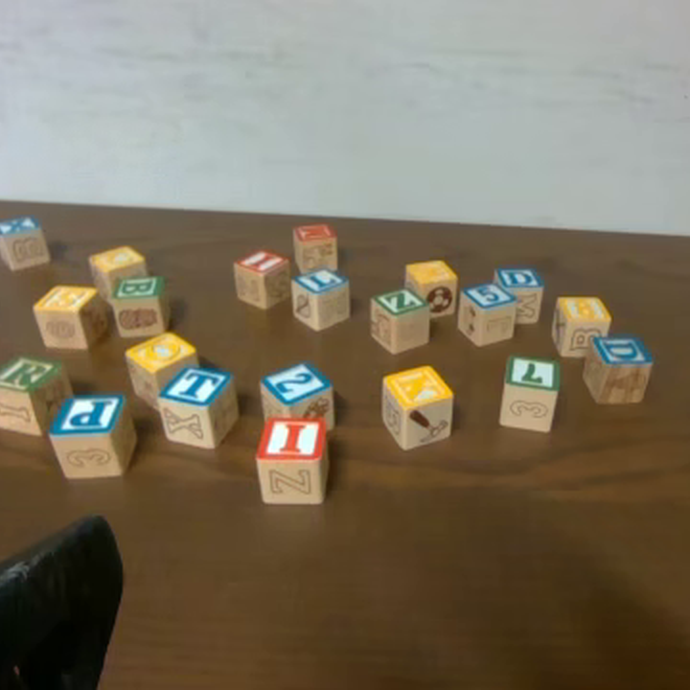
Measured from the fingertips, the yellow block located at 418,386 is 9.6 in away.
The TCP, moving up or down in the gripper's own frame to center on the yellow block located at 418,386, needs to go 3.6 in down.
